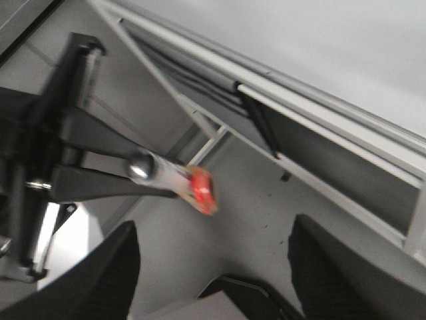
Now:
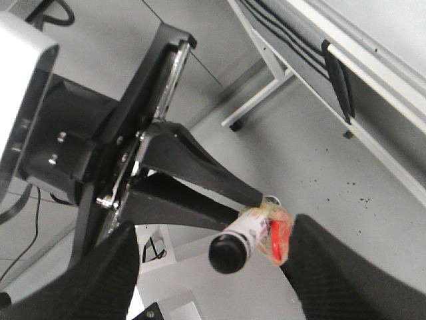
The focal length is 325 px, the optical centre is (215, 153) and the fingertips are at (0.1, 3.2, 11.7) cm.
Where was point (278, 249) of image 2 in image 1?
[200, 193]
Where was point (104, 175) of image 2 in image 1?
[34, 159]
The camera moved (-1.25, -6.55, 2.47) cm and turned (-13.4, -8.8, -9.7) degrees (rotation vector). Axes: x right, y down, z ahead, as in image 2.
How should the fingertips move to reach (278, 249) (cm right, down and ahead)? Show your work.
In image 1: (200, 193)
Lens distortion: small
Corrected for the turn = (200, 193) rotated by (13.4, 8.8, 9.7) degrees = (250, 118)
Shift in y = 118 - 249 = -131 px
Pixels from centre = 118 - 153 = -35 px
Depth = (focal length * move down - pixels from centre * move ahead) / shift = (325 * (-6.55) - (-35) * 2.47) / (-131) = (-2128.75 - (-86.45)) / (-131) = -2042.3 / (-131) = 15.6 cm
Right of the camera = (x - centre x) * depth / focal length = (278 - 215) * 15.6 / 325 = 3.0 cm
Down from the camera = (y - centre y) * depth / focal length = (249 - 153) * 15.6 / 325 = 4.6 cm
Offset = (right, down, depth) - fingertips = (3.0, 4.6, 15.6) - (0.1, 3.2, 11.7) = (2.9, 1.4, 3.9) cm
Would closing now pinch that exact spot? no
